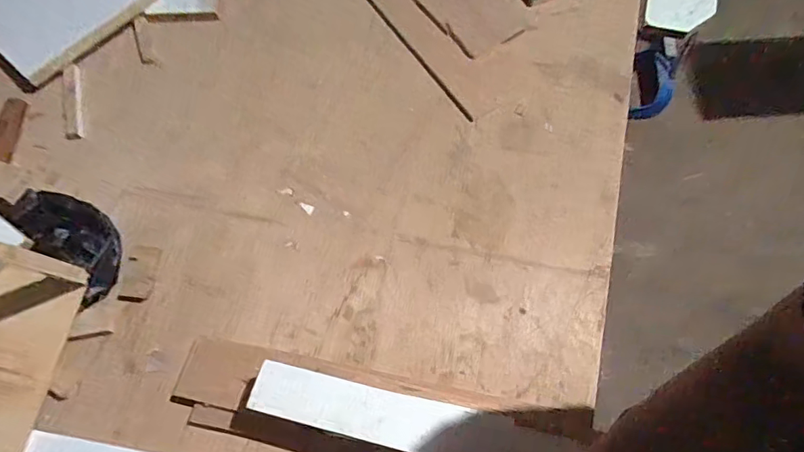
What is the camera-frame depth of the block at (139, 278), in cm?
68.5
